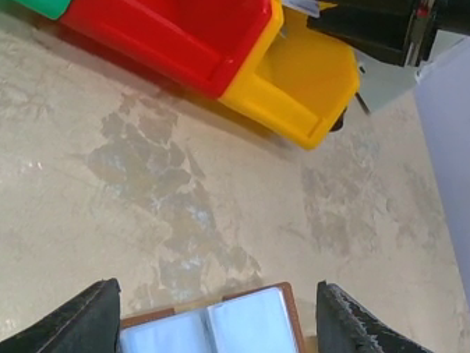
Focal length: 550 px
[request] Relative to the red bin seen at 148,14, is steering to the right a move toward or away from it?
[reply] away from
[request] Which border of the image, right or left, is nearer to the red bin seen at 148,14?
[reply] left
